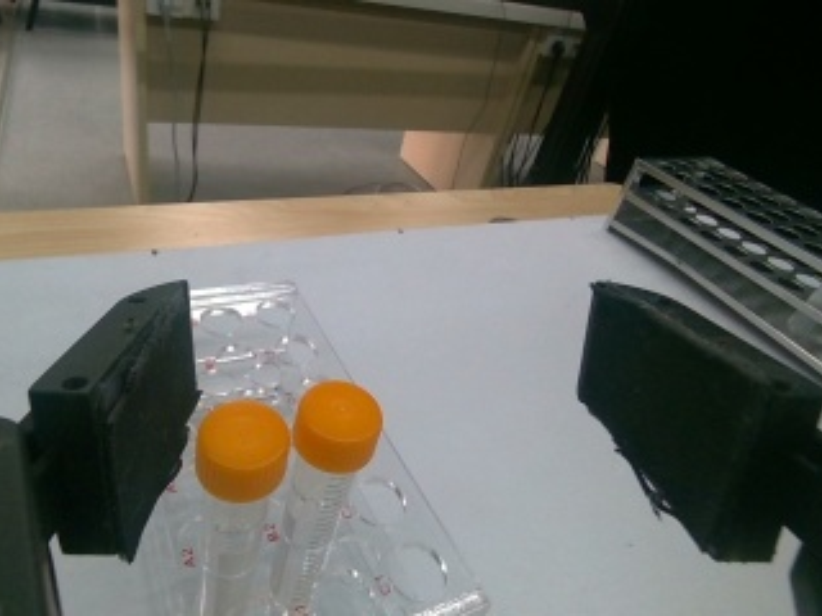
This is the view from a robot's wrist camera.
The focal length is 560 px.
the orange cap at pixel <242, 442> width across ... 1.9 cm
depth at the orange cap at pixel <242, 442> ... 12.2 cm
